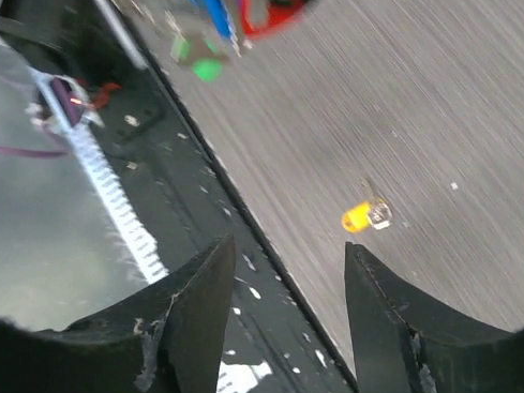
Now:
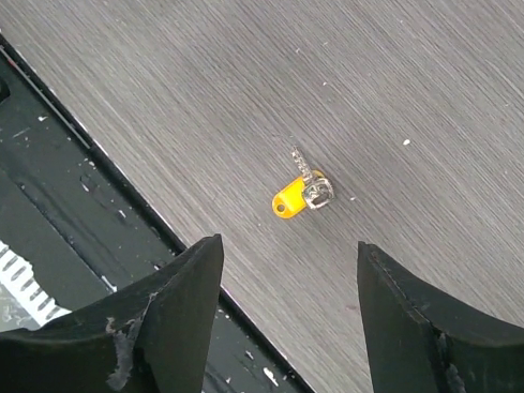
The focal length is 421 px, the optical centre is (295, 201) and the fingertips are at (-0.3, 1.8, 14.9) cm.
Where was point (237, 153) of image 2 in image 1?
[320, 177]
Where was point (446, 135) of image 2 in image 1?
[486, 183]
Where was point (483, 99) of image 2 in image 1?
[519, 158]
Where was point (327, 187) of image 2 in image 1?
[386, 211]
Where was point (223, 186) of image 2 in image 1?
[306, 201]
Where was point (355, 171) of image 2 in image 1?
[410, 203]
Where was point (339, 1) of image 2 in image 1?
[412, 75]
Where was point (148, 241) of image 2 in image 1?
[243, 235]
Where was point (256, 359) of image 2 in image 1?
[312, 342]
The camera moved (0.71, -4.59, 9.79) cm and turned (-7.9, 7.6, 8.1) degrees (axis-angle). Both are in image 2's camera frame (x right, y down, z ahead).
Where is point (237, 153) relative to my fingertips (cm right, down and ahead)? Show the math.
Same point in image 1: (320, 177)
Lens distortion: small
Without the rotation = (320, 177) rotated by (7.9, -7.6, -8.1) degrees = (256, 119)
Disparity in y = 119 − 153 = -34 px
Pixels from centre = 119 − 201 = -82 px
Depth = (focal length × move down − pixels from centre × move ahead) / disparity = (421 × (-4.59) − (-82) × 9.79) / (-34) = (-1932.39 − (-802.78)) / (-34) = -1129.61 / (-34) = 33.2 cm
Right of the camera = (x − centre x) × depth / focal length = (237 − 295) × 33.2 / 421 = -4.6 cm
Down from the camera = (y − centre y) × depth / focal length = (153 − 201) × 33.2 / 421 = -3.8 cm
From the fingertips = (right, down, depth) − fingertips = (-4.6, -3.8, 33.2) − (-0.3, 1.8, 14.9) = (-4.3, -5.6, 18.3) cm
Would the fingertips close on that exact spot? no
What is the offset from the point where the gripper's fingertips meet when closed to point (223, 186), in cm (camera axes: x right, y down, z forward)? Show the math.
Same point in image 1: (306, 201)
Lens distortion: small
Without the rotation = (306, 201) rotated by (7.9, -7.6, -8.1) degrees = (246, 145)
Disparity in y = 145 − 186 = -41 px
Pixels from centre = 145 − 201 = -56 px
Depth = (focal length × move down − pixels from centre × move ahead) / disparity = (421 × (-4.59) − (-56) × 9.79) / (-41) = (-1932.39 − (-548.24)) / (-41) = -1384.15 / (-41) = 33.8 cm
Right of the camera = (x − centre x) × depth / focal length = (223 − 295) × 33.8 / 421 = -5.8 cm
Down from the camera = (y − centre y) × depth / focal length = (186 − 201) × 33.8 / 421 = -1.2 cm
From the fingertips = (right, down, depth) − fingertips = (-5.8, -1.2, 33.8) − (-0.3, 1.8, 14.9) = (-5.5, -3.0, 18.9) cm
Would the fingertips close on that exact spot? no
